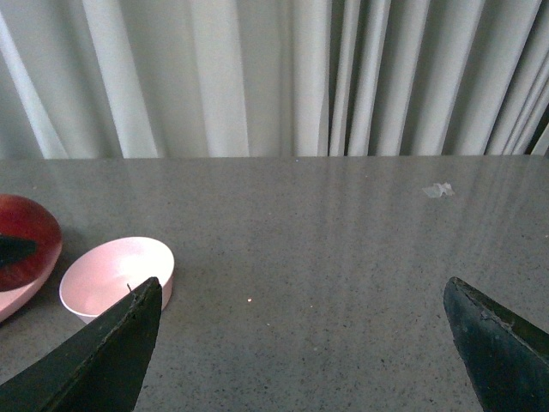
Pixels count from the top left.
Tell me if the spot at (60, 95) is beyond 1 meter from the camera. (Y/N)
N

Which has the larger distance to the camera, the spot at (197, 314) or the small white scrap? Use a full sentence.
Of the spot at (197, 314) and the small white scrap, the one farther from the camera is the small white scrap.

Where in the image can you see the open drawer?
I can't spot any open drawer.

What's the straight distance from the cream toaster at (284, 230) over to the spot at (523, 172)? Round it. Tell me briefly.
I can't spot any cream toaster.

